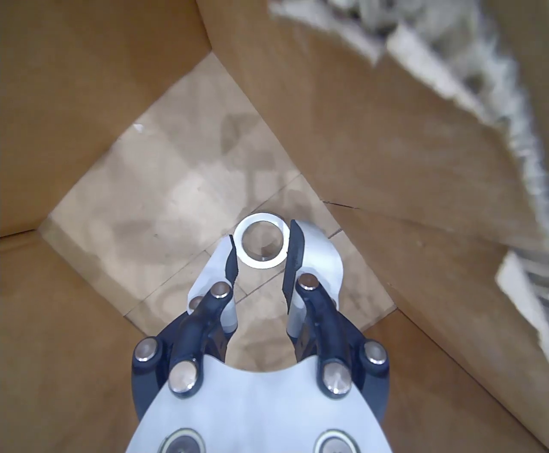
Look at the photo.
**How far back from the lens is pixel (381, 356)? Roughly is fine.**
3 inches

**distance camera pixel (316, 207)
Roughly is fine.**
7 inches

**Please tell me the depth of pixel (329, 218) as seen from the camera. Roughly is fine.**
8 inches

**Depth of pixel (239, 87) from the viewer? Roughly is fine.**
6 inches

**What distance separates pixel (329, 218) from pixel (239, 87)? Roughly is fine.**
5 inches

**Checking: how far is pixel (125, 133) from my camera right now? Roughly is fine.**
6 inches

